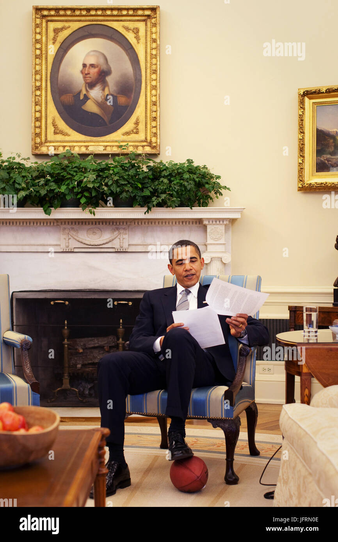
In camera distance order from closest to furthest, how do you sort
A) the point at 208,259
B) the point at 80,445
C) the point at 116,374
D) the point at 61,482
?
the point at 61,482 → the point at 80,445 → the point at 116,374 → the point at 208,259

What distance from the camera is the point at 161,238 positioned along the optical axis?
423cm

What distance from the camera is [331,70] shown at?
4.26 meters

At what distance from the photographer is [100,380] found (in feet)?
7.94

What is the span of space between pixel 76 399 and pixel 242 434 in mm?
1528

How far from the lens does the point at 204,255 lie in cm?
417

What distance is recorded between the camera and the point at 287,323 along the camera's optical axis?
4.30 m

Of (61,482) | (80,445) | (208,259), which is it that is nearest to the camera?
(61,482)

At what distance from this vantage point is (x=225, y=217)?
4.10 metres

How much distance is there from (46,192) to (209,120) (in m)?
1.68

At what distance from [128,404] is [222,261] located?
2.03 metres

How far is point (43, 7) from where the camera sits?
4.39 m

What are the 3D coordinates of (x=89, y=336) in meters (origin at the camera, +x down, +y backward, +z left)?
(0.58, -4.12, 0.71)

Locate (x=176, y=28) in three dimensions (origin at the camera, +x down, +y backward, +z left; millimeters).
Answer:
(-2305, -4395, -72)

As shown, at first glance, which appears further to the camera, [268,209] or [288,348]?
[268,209]

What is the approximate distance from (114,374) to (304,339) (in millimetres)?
1001

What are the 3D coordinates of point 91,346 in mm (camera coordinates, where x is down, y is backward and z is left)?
(675, -4109, 692)

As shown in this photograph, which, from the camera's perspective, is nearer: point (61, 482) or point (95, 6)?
point (61, 482)

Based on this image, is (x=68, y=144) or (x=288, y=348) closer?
(x=288, y=348)

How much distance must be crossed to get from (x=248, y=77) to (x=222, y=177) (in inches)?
37.9

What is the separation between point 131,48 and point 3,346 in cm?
309

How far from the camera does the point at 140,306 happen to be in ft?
9.29

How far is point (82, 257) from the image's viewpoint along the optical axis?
4.24 m
